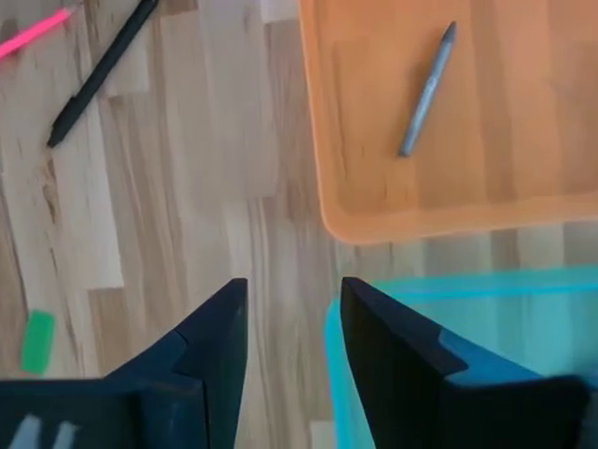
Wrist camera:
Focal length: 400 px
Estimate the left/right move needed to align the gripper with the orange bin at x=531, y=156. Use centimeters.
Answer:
Lining my fingers up with the orange bin at x=531, y=156 takes a sideways move of 16.4 centimeters right.
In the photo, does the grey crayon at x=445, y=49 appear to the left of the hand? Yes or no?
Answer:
no
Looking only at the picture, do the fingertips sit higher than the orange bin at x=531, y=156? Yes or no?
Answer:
No.
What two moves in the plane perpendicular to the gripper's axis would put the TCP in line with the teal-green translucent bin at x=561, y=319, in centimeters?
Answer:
The in-plane displacement from the gripper axis to the teal-green translucent bin at x=561, y=319 amounts to 18.8 centimeters right and 9.7 centimeters down.
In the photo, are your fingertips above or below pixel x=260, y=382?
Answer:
The fingertips appear above pixel x=260, y=382 in the photo.
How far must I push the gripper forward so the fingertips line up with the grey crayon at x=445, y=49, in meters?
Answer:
Along the tool axis, the grey crayon at x=445, y=49 sits beyond the tool tip by 0.185 meters.
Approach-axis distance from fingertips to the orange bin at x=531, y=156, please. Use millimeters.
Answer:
The gripper's remaining advance to be level with the orange bin at x=531, y=156 is 164 millimeters.
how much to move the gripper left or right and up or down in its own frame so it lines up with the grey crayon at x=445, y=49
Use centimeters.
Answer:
The sideways and vertical offset from the gripper's axis to the grey crayon at x=445, y=49 is 10.7 centimeters right and 7.1 centimeters up.
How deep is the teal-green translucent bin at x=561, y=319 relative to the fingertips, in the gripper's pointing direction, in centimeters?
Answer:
The remaining forward travel before the fingers are even with the teal-green translucent bin at x=561, y=319 is 13.2 centimeters.
